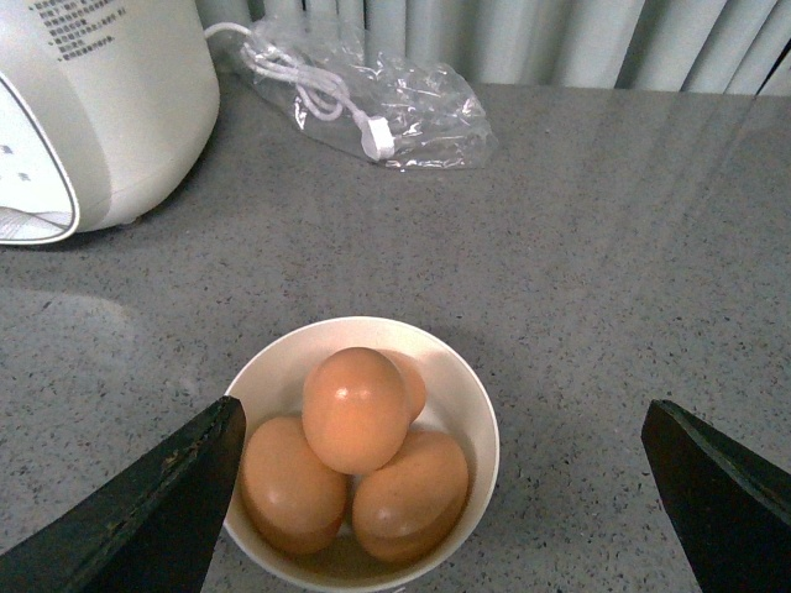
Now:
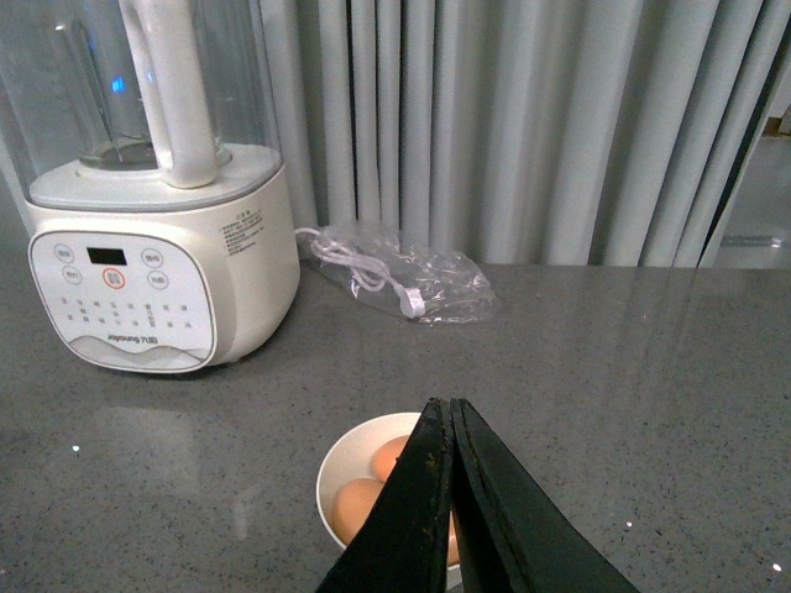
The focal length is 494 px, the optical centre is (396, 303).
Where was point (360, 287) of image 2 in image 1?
[307, 114]
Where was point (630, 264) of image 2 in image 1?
[672, 89]
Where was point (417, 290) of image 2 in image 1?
[383, 121]
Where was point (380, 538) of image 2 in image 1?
on the gripper
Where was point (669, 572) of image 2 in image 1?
hidden
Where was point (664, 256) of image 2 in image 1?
[718, 77]
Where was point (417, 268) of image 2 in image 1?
[384, 88]
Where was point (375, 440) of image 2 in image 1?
[311, 354]
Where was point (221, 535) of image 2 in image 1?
[95, 485]
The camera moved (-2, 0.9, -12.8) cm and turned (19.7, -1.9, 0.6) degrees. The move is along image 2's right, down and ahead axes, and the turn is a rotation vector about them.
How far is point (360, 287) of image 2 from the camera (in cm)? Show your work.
Match in image 1: (307, 114)
Lens distortion: small
Corrected for the turn = (307, 114) rotated by (-19.7, 1.9, -0.6) degrees = (328, 294)
Shift in x = 328 − 360 = -32 px
Pixels from centre = 328 − 396 = -68 px
Depth = (focal length × move right − pixels from centre × move ahead) ÷ shift = (494 × (-2) − (-68) × (-12.8)) ÷ (-32) = (-988 − 870.4) ÷ (-32) = -1858.4 ÷ (-32) = 58.1 cm
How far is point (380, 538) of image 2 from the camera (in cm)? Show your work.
Match in image 1: it moves with the camera, so can't triangulate
Estimated depth ≈ 6.3 cm
